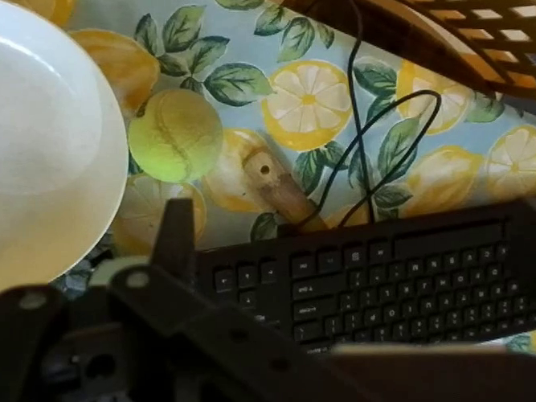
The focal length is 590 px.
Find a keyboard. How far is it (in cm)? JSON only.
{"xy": [411, 290], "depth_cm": 51.8}
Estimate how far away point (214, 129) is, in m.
0.461
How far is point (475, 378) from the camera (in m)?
0.090
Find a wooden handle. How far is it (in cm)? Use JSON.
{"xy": [282, 186], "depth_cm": 48.5}
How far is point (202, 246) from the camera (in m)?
0.487
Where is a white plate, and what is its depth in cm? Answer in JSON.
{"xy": [9, 158], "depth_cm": 42.0}
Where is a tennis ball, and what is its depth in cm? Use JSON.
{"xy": [175, 134], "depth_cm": 45.3}
